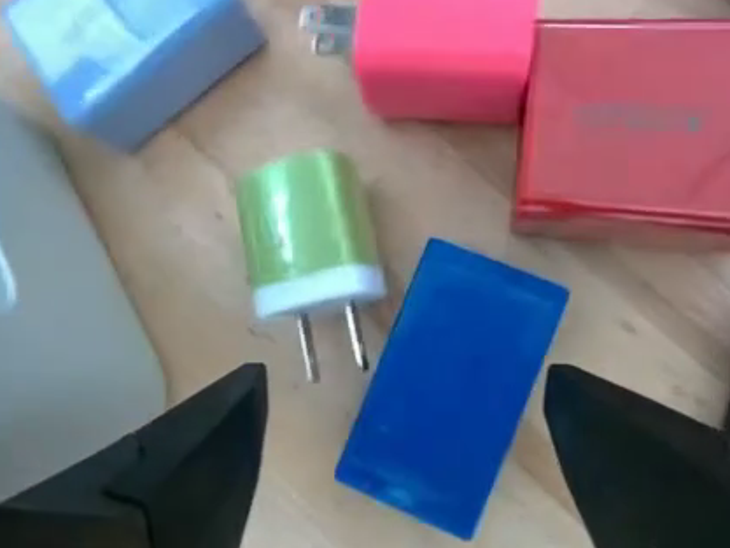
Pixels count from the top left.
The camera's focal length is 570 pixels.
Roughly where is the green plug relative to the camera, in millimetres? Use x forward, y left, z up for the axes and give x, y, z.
(123, 11, 12)
